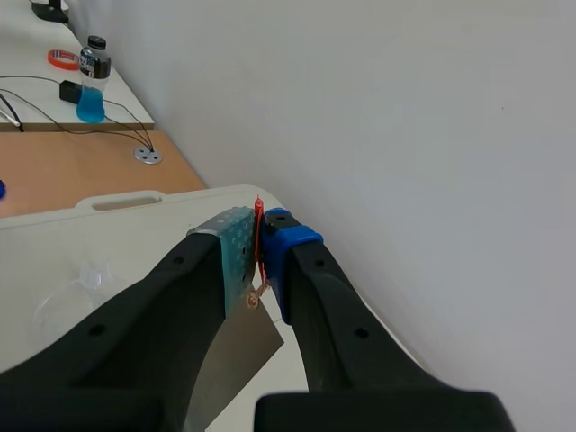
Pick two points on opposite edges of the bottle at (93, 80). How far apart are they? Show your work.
Actual span ≈ 22.6 cm
Opposite edges: (91, 121), (97, 36)
Span in the image = √((97 - 91)² + (121 - 36)²) = 85 px
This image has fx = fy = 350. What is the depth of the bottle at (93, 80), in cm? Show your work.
Depth = focal length · actual span / span in the image = 350 · 22.6 / 85 = 93.1 cm
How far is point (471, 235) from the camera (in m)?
0.536
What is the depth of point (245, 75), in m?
0.798
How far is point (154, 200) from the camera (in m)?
0.573
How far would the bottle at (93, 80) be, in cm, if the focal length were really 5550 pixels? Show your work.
Depth = focal length · actual span / span in the image = 5550 · 22.6 / 85 = 1475.6 cm
